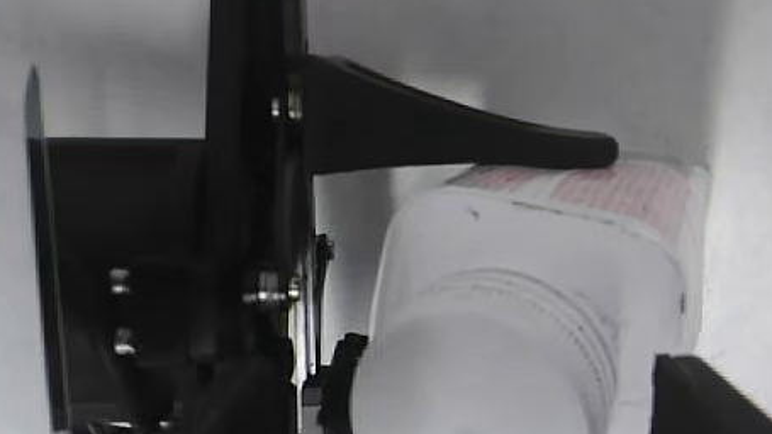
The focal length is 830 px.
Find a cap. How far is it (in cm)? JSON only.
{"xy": [477, 422], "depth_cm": 12.3}
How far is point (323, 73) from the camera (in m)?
0.170
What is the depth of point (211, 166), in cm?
16.7
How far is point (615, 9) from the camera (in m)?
0.215
